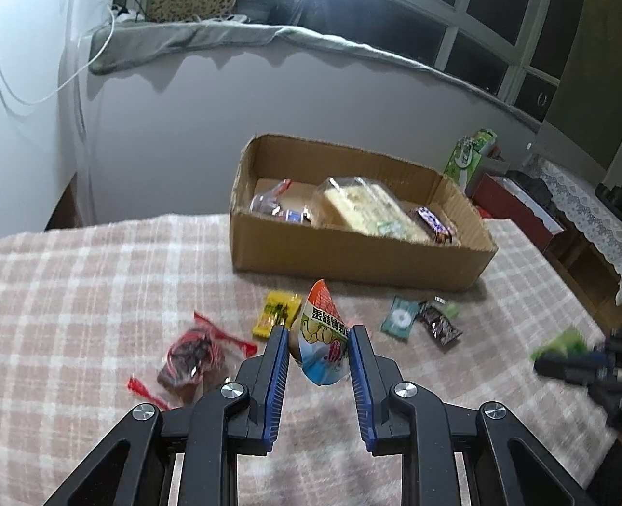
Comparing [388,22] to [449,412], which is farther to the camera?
[388,22]

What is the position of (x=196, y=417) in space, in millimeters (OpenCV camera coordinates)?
(-31, 44, 67)

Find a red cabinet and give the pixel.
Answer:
(518,212)

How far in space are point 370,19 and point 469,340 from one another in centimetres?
152.4

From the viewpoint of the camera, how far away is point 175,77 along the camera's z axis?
19.57 inches

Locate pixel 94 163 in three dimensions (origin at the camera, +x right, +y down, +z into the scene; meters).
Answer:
(-0.514, -0.212, 0.544)

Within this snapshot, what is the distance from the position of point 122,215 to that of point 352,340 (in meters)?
0.765

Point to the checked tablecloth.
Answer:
(60, 304)

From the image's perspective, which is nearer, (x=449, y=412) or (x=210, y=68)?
(x=449, y=412)

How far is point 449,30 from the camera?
1.217 m

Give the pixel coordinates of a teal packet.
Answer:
(399, 318)

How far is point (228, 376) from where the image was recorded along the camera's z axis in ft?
0.592

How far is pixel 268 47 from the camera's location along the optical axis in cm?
51.9

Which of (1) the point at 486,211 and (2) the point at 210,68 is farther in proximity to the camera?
(1) the point at 486,211

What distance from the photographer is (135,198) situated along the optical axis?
648 mm

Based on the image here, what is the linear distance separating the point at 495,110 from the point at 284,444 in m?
1.104

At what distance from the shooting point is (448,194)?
35.7 cm

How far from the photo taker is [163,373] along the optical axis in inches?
5.88

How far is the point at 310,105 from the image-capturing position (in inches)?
25.34

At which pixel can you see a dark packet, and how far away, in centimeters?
(440, 330), 23.9 centimeters

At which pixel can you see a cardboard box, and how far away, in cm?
(354, 255), 24.1 cm

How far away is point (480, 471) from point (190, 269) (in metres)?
0.245

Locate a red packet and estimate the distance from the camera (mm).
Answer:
(195, 359), 155 mm
